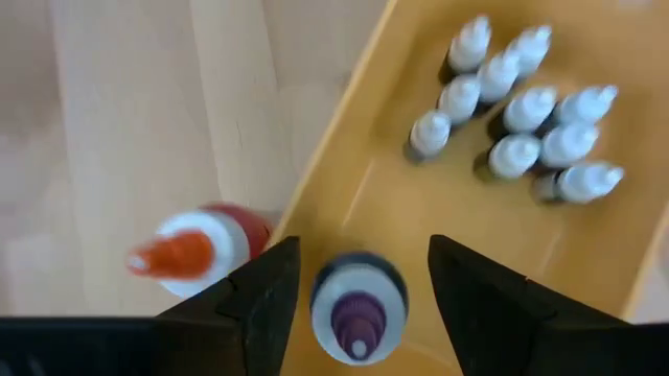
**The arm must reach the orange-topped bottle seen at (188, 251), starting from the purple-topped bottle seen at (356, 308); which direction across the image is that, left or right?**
left

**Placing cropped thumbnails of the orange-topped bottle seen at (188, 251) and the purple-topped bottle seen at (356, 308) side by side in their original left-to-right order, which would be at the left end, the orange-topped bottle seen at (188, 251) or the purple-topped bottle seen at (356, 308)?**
the orange-topped bottle

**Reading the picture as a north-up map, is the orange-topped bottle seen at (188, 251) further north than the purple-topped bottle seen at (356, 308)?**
yes

